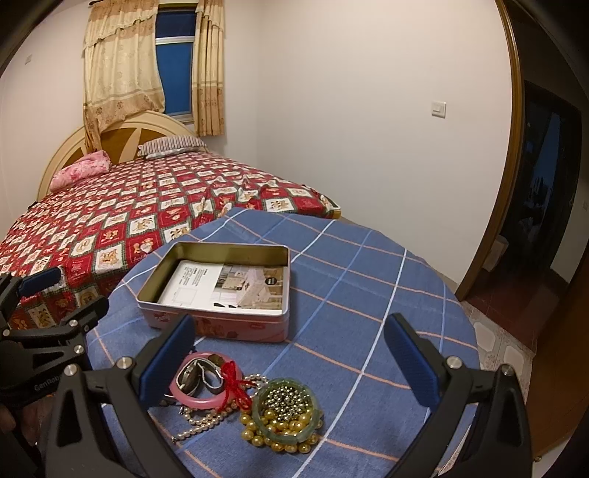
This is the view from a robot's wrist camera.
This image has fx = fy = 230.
**Question:** How far would I have to move to get from point (x=214, y=125) to point (x=173, y=87) in a straight line, in m?
**Answer:** 0.66 metres

**Question:** depth from camera for point (x=378, y=159)
(in m)
**Answer:** 1.31 metres, roughly.

**Question:** Can you tell me whether point (x=375, y=190) or point (x=214, y=125) is closer to the camera?
**Answer:** Point (x=375, y=190) is closer.

**Question:** Give me the depth of point (x=448, y=274). (in m)
**Answer:** I'd estimate 1.14 metres.

**Question:** Say whether point (x=469, y=327) is located less than 0.5 metres from the camera that shot this.
**Answer:** Yep

**Question:** Estimate how far point (x=378, y=159) lies from point (x=179, y=98) in the physical scene. (in m)
**Answer:** Just about 2.02 metres.

**Question:** Less than 3 metres from the camera: is that where point (x=179, y=98) is?
**Answer:** Yep

